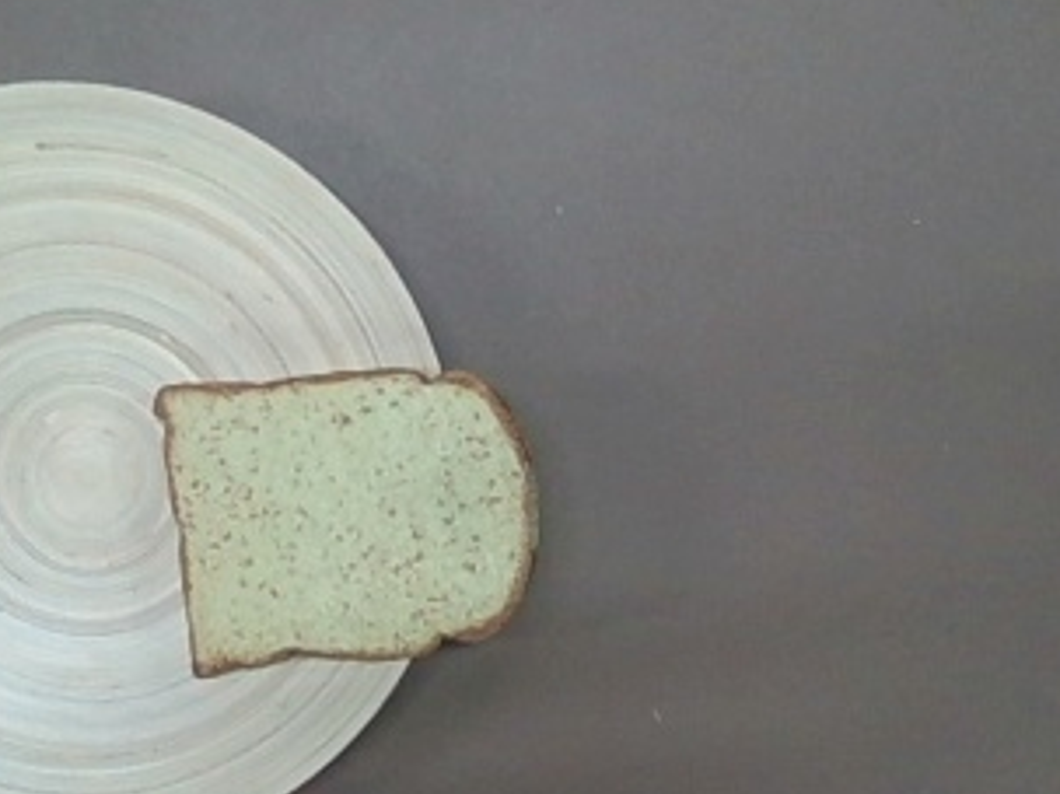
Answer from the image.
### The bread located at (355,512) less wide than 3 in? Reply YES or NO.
NO

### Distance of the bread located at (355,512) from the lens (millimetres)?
515 mm

